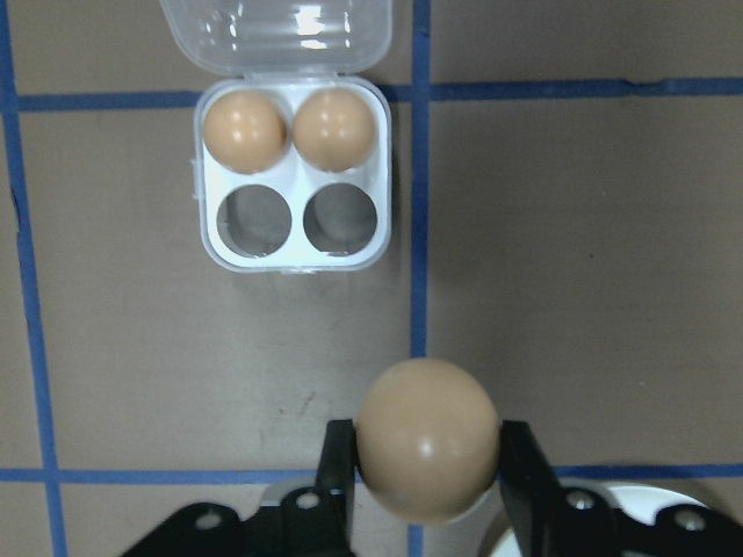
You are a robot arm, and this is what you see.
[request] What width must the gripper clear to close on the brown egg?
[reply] ~3.8cm
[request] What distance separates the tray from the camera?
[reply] ~29.3cm
